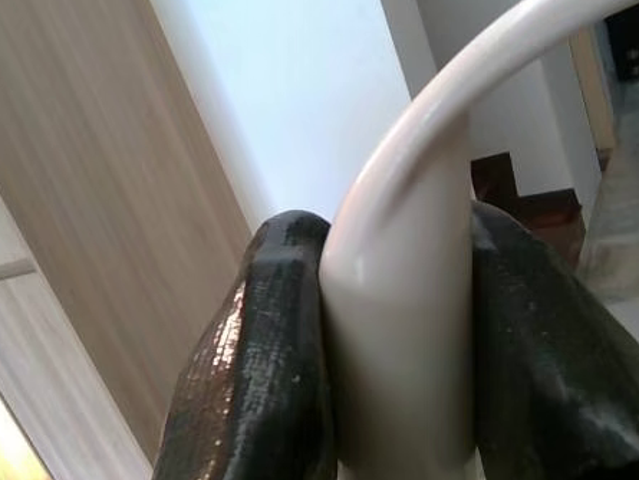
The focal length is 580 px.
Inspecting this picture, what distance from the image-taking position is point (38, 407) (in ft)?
3.511

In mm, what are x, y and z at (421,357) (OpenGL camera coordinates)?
(12, -14, -69)

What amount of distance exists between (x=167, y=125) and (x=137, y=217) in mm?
197

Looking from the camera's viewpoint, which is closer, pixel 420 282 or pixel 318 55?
pixel 420 282

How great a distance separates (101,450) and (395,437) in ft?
3.549

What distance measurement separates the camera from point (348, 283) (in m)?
0.069

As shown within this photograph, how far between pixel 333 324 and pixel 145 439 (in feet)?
3.221

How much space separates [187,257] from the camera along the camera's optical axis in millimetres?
1074

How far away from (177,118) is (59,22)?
252 millimetres

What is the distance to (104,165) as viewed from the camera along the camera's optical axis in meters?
0.963

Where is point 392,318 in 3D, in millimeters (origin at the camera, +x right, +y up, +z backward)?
(9, -9, -68)

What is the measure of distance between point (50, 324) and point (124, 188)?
24.8 cm

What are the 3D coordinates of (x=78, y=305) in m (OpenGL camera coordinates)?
(-0.372, -0.100, -0.896)

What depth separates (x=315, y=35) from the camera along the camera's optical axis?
958mm

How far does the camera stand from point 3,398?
3.725ft

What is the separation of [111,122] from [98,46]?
0.136 m

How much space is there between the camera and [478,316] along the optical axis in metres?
0.068

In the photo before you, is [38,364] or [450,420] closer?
[450,420]

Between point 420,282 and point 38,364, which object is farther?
point 38,364

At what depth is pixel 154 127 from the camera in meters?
1.060

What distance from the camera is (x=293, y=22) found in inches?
38.11
